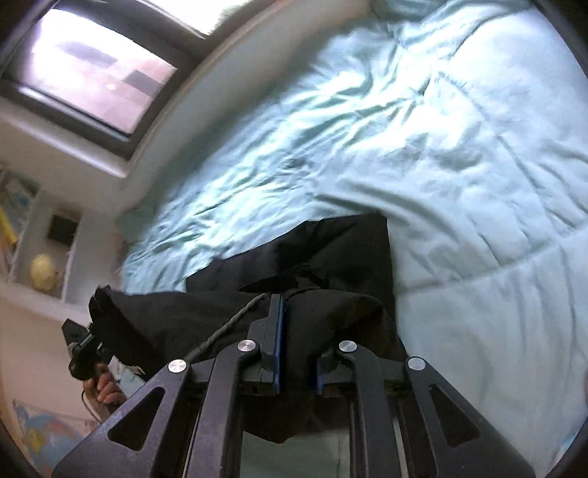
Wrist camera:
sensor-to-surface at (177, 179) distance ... 81.8 cm
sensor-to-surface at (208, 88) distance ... 57.5 cm
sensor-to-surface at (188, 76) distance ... 57.2 cm
